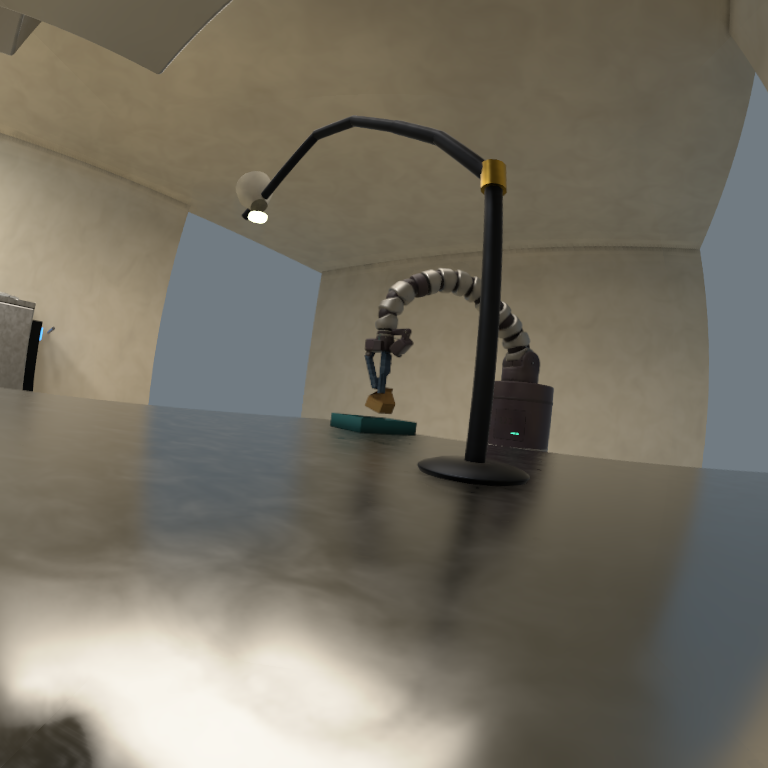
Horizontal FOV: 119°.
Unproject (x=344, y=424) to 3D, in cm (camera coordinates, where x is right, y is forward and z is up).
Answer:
(-13.3, 123.0, -13.6)

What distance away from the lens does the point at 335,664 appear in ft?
0.34

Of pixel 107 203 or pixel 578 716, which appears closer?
pixel 578 716

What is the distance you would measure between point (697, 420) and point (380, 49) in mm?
5053

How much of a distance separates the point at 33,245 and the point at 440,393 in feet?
19.27

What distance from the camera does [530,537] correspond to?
0.27m

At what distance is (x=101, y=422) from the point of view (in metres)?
0.51

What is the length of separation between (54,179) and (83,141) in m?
0.63

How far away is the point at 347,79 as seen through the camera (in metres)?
2.23

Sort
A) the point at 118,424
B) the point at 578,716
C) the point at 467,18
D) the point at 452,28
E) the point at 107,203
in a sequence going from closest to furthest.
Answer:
the point at 578,716, the point at 118,424, the point at 467,18, the point at 452,28, the point at 107,203

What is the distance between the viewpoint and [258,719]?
0.230 ft

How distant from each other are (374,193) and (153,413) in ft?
13.28

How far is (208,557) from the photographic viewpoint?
0.561 feet

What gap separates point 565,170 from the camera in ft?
9.68

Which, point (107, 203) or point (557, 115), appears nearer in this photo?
point (557, 115)

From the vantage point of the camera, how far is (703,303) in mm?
3420

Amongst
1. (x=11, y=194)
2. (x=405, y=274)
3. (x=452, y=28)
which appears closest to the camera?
(x=452, y=28)

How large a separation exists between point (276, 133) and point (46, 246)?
3034mm

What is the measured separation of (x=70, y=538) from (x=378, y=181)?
4358 mm

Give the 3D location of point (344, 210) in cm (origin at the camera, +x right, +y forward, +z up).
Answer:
(-52.8, 454.5, 231.9)

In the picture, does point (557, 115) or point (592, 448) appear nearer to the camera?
point (557, 115)

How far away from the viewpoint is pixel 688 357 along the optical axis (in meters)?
3.52

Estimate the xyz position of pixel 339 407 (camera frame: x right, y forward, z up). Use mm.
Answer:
(-778, 6415, -411)
